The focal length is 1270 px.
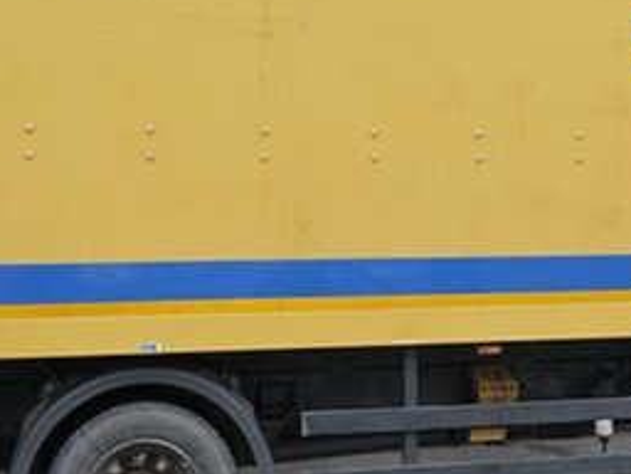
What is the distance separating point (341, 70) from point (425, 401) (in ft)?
5.99

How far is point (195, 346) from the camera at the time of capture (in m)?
5.89

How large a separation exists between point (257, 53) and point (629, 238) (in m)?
2.10

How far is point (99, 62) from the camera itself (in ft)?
18.8

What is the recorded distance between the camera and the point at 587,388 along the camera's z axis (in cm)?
691

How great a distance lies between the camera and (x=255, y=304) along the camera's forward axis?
233 inches

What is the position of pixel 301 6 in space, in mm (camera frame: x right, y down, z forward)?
(-65, -1094, 5948)

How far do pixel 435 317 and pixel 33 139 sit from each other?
2.06 meters

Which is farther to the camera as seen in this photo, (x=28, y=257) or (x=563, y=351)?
(x=563, y=351)

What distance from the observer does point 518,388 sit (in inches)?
264

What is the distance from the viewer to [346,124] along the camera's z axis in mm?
5998

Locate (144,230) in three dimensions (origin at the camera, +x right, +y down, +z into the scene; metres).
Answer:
(-0.78, -0.03, 5.80)

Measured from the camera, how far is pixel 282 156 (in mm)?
5936

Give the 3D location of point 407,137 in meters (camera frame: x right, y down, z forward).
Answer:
(0.44, -0.48, 6.06)

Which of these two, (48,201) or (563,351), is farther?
(563,351)

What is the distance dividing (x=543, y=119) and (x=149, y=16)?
6.56ft

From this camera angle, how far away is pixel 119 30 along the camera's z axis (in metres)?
5.75

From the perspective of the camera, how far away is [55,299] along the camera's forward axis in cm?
572

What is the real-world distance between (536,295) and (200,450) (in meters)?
1.78

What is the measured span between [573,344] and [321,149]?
5.89 ft
